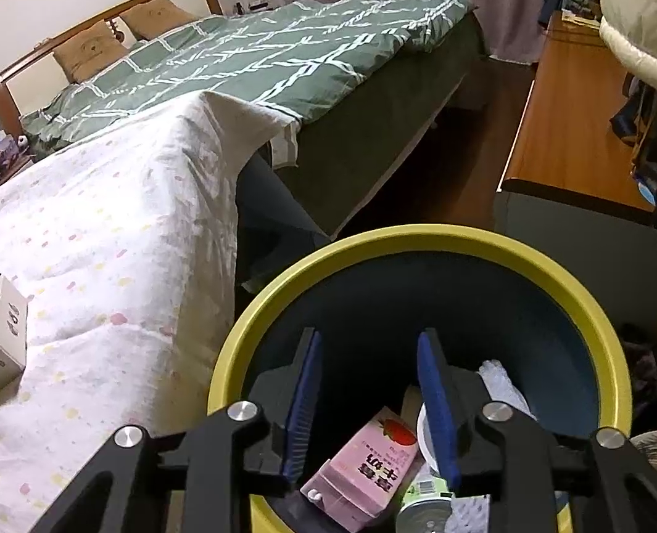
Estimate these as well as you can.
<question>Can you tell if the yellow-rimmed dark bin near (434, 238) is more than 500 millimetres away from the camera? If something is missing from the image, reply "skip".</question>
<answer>Nope.</answer>
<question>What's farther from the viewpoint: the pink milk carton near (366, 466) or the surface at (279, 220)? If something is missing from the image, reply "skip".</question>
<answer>The surface at (279, 220).</answer>
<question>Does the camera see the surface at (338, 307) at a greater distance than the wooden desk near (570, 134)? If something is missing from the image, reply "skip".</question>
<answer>Nope.</answer>
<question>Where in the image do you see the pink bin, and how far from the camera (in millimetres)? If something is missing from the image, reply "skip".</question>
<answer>skip</answer>
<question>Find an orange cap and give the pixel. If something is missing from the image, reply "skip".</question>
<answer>skip</answer>
